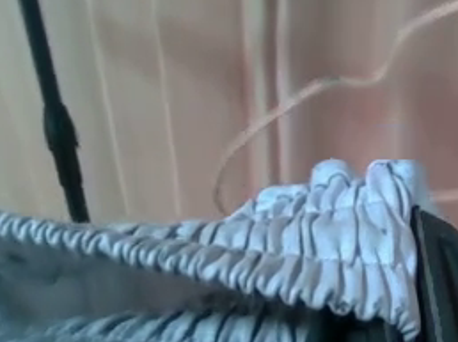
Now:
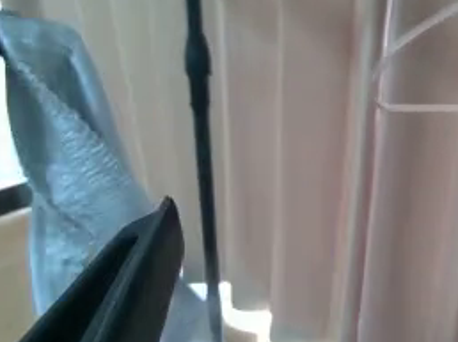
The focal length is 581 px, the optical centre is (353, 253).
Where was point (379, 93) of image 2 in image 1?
[280, 147]
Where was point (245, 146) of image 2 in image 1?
[142, 201]
